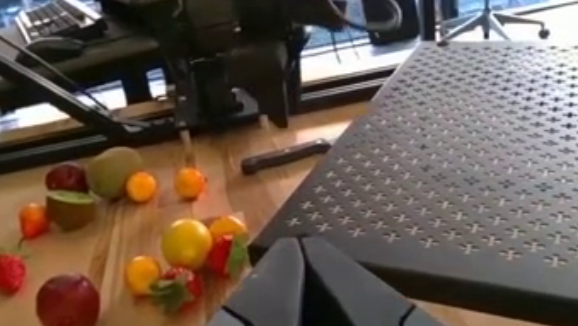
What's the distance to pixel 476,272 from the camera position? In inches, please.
About 8.4 in.
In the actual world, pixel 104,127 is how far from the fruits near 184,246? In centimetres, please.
About 33.5 cm.
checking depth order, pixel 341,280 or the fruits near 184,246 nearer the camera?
Pixel 341,280.
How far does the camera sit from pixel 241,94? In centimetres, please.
About 76.8 cm.
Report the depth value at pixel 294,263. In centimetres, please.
About 9.2 cm.
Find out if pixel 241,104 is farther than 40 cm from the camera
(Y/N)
Y.
